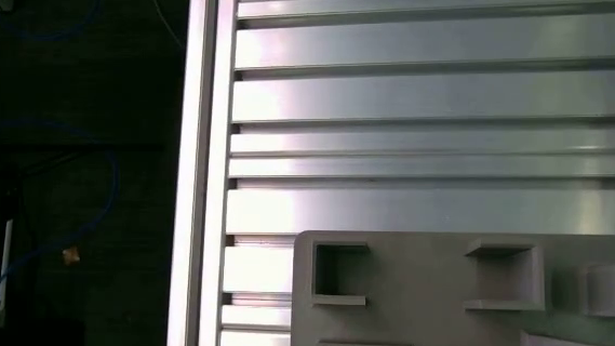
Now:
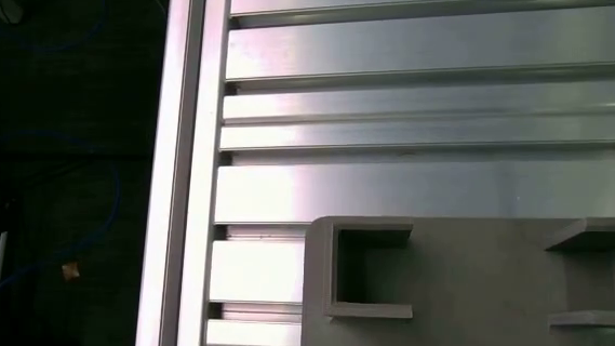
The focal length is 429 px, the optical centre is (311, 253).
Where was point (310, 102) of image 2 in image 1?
[298, 140]
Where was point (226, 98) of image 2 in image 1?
[233, 136]
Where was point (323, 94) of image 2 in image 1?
[307, 135]
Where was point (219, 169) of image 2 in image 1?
[229, 192]
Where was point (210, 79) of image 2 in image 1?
[220, 121]
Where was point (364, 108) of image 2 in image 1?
[338, 147]
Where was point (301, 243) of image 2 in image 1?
[290, 249]
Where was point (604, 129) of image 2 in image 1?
[512, 166]
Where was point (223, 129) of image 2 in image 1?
[231, 160]
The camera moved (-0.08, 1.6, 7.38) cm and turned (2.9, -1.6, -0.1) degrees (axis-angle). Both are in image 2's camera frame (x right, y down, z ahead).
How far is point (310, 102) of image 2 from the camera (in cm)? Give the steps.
Same point in image 1: (298, 140)
Lens distortion: small
Without the rotation = (298, 140) rotated by (-2.9, 1.6, 0.1) degrees = (310, 163)
Disparity in y = 163 - 102 = 61 px
Pixels from centre = 163 - 253 = -90 px
Depth = (focal length × move down - pixels from centre × move ahead) / disparity = (429 × 1.6 - (-90) × 7.38) / 61 = (686.4 - (-664.2)) / 61 = 1350.6 / 61 = 22.1 cm
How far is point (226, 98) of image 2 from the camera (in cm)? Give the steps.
Same point in image 1: (233, 136)
Lens distortion: small
Without the rotation = (233, 136) rotated by (-2.9, 1.6, 0.1) degrees = (246, 159)
Disparity in y = 159 - 98 = 61 px
Pixels from centre = 159 - 253 = -94 px
Depth = (focal length × move down - pixels from centre × move ahead) / disparity = (429 × 1.6 - (-94) × 7.38) / 61 = (686.4 - (-693.72)) / 61 = 1380.12 / 61 = 22.6 cm
